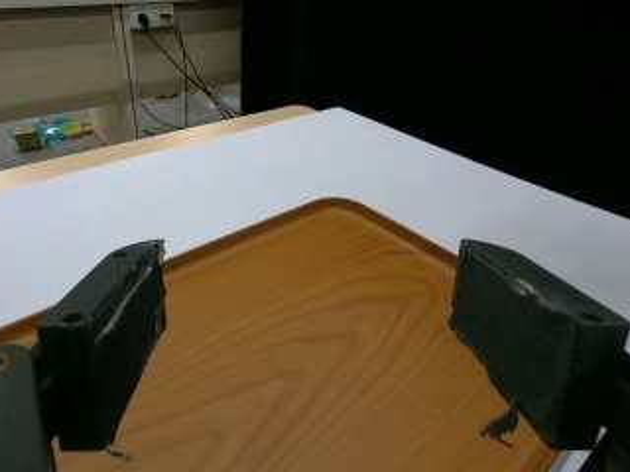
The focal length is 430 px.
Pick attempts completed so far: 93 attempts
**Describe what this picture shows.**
Two dark gripper fingers reach over a brown wood-grain tray on a white surface, with cables and a few small colourful items in the background.

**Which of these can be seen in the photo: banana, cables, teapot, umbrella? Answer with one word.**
Cables

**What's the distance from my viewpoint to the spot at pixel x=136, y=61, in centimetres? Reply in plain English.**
158.1 centimeters from the camera.

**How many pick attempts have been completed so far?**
93 attempts

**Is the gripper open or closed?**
The gripper is open, with a wide gap between its fingers.

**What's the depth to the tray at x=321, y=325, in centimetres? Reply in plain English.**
Its depth is about 30.8 centimeters.

